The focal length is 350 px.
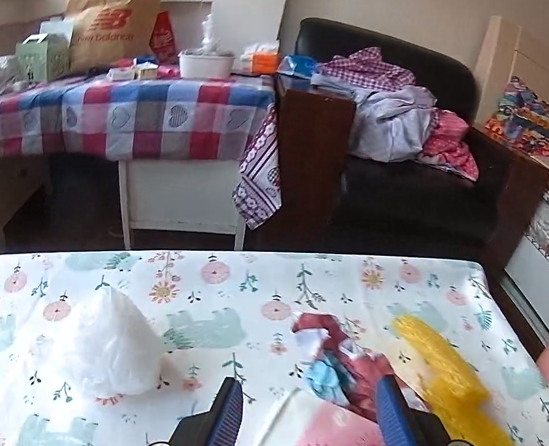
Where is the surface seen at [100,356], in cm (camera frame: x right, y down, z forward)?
(-9.5, 6.5, 16.1)

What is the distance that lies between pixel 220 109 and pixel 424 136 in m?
0.627

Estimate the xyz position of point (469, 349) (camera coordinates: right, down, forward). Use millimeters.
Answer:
(168, 104, 254)

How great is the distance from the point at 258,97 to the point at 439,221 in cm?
62.5

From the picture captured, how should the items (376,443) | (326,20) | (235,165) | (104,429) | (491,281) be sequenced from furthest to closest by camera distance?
(326,20)
(491,281)
(235,165)
(104,429)
(376,443)

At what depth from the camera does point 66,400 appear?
0.559 ft

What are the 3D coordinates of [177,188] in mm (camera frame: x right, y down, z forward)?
(-275, -104, 979)

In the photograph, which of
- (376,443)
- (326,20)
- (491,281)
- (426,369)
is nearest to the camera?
(376,443)

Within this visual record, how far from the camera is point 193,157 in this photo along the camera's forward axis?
91.4cm

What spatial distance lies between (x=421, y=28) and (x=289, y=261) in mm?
1548

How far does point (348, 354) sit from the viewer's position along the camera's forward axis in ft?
0.551

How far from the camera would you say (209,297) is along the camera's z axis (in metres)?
0.264

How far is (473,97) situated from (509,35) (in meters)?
0.414

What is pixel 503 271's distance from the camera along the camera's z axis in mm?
1140

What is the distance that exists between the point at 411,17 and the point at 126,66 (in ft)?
3.898

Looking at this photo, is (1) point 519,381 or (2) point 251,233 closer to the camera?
(1) point 519,381

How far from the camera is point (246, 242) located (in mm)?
1081

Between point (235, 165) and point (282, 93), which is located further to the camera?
point (235, 165)

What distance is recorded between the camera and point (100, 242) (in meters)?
1.116

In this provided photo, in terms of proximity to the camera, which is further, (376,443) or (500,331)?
(500,331)

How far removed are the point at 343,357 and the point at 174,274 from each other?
159mm

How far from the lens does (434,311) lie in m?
0.290

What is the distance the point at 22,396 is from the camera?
0.163 meters
